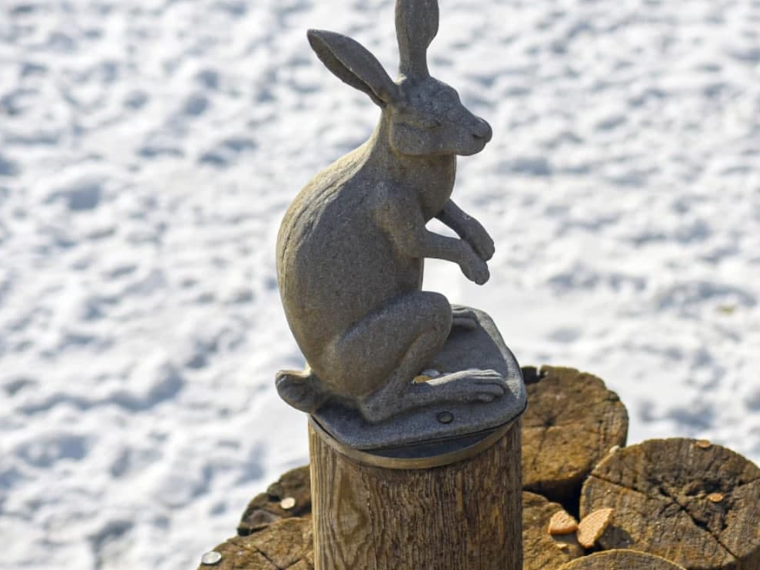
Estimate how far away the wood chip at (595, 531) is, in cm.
292.8
